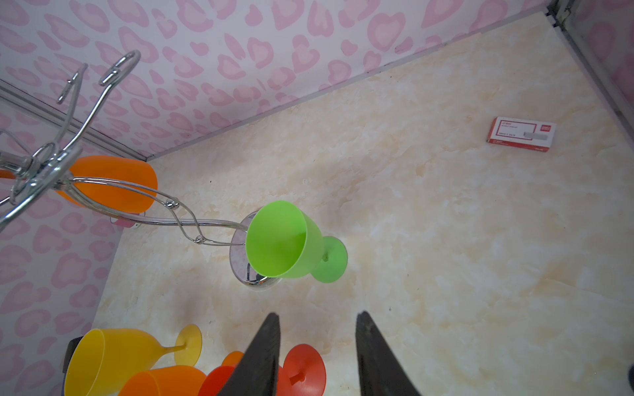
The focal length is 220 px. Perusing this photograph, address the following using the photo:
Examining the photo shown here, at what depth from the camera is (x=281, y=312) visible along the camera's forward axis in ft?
1.291

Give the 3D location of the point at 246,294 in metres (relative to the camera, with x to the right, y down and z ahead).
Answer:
(-0.134, 0.175, 0.434)

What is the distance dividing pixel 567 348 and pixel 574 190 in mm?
179

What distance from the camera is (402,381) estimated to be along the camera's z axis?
61 mm

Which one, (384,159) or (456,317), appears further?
(384,159)

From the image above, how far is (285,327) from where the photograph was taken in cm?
38.0

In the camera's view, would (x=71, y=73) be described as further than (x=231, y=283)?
Yes

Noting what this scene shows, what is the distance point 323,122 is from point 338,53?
0.476 ft

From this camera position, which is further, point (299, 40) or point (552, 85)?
point (299, 40)

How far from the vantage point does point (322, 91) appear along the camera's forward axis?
551mm

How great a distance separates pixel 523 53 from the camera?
37.5 cm

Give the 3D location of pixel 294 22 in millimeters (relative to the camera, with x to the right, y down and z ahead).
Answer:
(-42, -329, 440)

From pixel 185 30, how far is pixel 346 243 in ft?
1.688

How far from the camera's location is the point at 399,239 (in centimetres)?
35.4

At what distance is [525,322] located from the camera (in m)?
0.264

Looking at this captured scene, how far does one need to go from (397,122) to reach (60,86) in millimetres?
833

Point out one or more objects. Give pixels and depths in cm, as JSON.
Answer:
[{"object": "small red-and-white box", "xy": [521, 134], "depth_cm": 32.4}]

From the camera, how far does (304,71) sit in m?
0.531
